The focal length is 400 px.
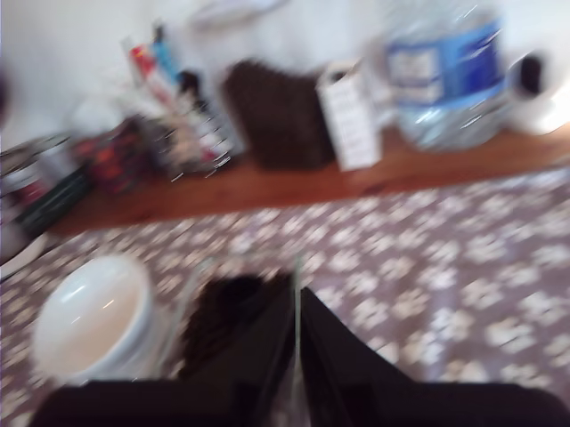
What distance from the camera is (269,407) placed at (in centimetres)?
8.8

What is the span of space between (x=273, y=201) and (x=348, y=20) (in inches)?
12.35

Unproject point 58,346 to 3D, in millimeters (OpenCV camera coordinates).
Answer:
(-232, 131, 404)

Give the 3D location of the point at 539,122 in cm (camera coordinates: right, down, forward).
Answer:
(35.6, -13.4, 58.1)

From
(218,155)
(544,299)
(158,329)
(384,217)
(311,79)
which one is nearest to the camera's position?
(544,299)

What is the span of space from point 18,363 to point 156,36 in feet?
1.801

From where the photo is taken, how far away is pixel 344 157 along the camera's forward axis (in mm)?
642

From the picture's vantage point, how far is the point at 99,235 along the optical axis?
690 mm

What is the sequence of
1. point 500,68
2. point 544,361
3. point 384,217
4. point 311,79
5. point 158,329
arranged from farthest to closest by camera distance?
1. point 311,79
2. point 500,68
3. point 384,217
4. point 158,329
5. point 544,361

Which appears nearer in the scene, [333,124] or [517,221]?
[517,221]

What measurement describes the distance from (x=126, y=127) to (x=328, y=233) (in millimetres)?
510

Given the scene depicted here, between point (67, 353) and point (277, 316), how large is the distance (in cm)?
38.0

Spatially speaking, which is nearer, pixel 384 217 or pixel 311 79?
pixel 384 217

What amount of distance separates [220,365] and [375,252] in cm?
38.8

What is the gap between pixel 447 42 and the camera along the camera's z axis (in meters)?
0.514

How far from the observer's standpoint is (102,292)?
1.437ft

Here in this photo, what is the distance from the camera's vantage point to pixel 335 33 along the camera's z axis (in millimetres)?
663

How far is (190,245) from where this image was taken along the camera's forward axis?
1.901ft

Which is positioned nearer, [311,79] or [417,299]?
[417,299]

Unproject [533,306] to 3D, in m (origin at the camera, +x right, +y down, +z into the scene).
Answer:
(0.203, 0.076, 0.341)

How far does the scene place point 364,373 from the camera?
81 mm

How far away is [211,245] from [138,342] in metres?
0.203

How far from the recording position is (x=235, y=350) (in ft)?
0.296
